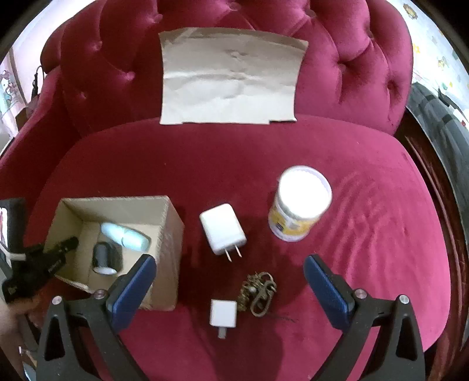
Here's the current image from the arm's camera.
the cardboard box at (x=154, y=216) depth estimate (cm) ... 21.4
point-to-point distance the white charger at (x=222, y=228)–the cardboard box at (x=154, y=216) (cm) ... 8.9
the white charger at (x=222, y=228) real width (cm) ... 4.1
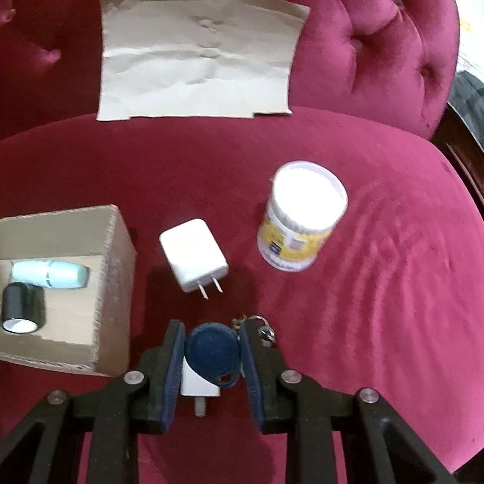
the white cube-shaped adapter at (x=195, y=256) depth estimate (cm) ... 20.8
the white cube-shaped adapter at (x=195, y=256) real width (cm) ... 4.1
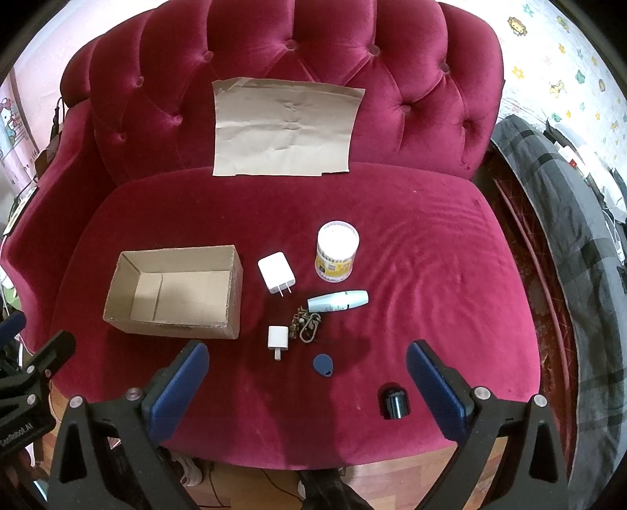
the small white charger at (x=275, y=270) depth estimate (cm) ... 35.1
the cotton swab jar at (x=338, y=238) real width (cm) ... 5.0
